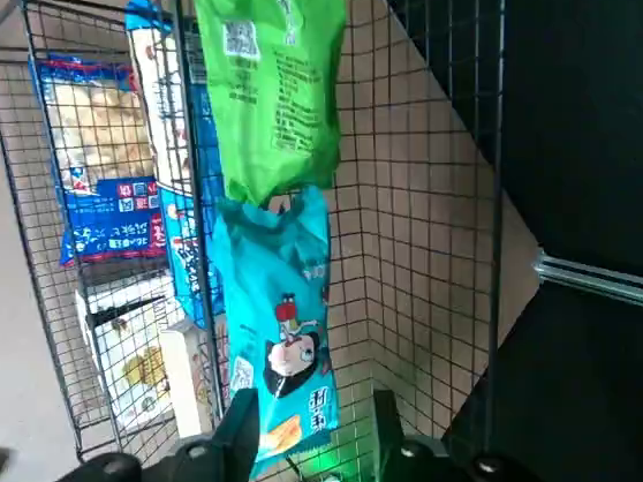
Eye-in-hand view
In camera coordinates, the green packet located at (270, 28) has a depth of 14.6 centimeters.
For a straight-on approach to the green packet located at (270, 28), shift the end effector 1.5 centimeters left and 12.8 centimeters up.
